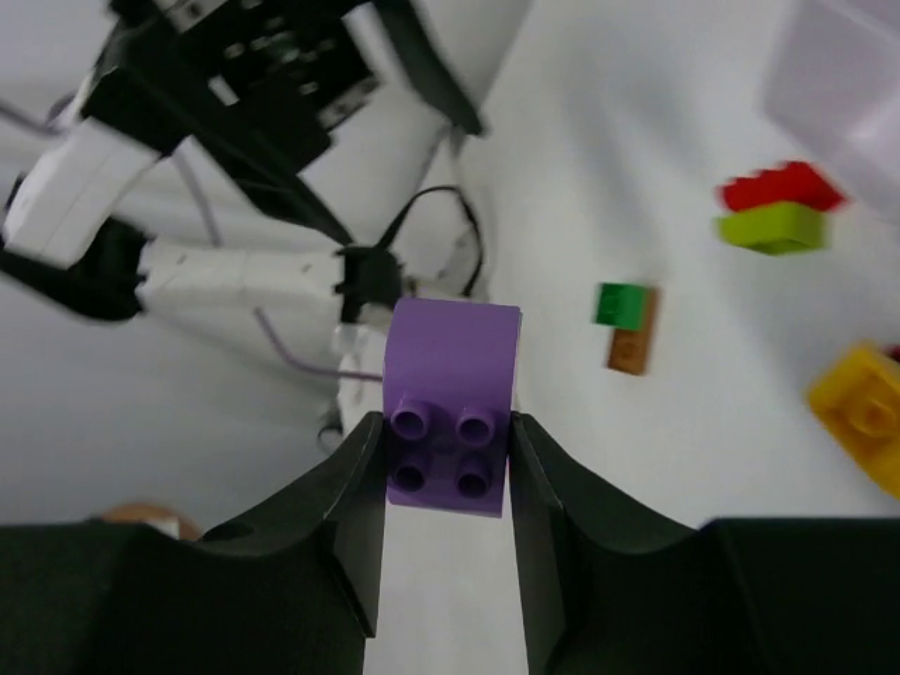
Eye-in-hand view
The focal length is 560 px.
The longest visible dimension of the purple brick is 0.053 m.
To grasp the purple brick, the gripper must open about 0.030 m.
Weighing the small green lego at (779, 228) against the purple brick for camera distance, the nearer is the purple brick.
